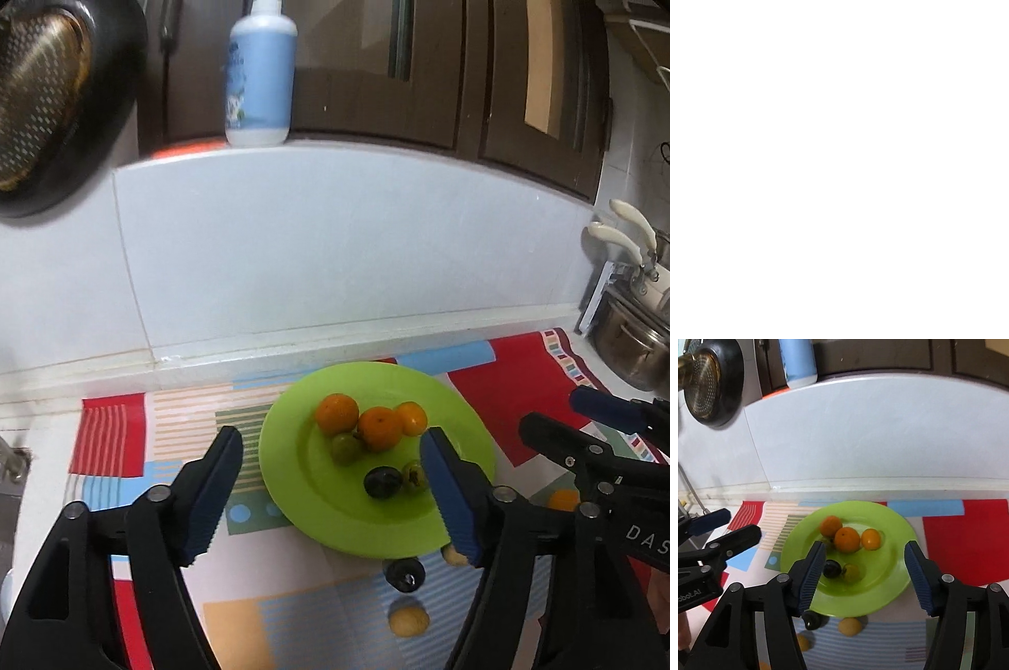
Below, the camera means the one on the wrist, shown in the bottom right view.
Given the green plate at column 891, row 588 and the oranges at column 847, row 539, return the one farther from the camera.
oranges
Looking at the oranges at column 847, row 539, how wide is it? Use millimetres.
41
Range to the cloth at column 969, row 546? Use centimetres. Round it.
25
